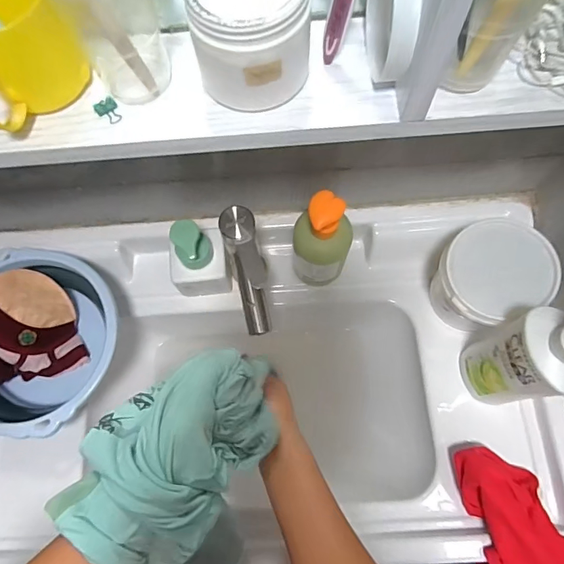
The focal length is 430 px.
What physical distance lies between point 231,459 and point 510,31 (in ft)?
1.250

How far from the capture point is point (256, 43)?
10.38 inches

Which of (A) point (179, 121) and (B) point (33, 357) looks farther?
(B) point (33, 357)

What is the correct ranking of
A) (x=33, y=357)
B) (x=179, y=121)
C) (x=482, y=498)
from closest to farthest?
(x=179, y=121)
(x=482, y=498)
(x=33, y=357)

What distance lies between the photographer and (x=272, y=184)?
0.619 m

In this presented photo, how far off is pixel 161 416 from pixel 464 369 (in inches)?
16.56

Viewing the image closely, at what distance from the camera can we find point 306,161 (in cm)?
60.4

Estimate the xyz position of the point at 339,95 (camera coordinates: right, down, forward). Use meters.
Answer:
(0.041, -0.134, 0.321)

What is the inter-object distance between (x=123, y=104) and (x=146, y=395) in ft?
0.768

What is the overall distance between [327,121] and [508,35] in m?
0.122

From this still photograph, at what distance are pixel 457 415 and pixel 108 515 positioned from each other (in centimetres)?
45.3

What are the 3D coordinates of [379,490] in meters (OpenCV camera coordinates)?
(0.150, 0.323, 0.658)

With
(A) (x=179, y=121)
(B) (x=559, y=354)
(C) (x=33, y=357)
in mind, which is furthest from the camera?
(C) (x=33, y=357)

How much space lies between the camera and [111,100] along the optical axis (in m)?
0.320

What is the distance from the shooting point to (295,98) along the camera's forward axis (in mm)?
319

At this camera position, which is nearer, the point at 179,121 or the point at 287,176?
the point at 179,121

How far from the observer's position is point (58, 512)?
31.6 cm

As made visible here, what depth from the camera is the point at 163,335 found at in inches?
28.00

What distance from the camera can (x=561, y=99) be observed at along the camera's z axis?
31.3cm

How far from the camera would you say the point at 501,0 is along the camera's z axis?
277 mm

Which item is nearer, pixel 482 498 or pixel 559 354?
pixel 559 354

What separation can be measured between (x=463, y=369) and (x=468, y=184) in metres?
0.265

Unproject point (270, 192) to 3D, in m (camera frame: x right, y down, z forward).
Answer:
(-0.017, -0.126, 0.622)
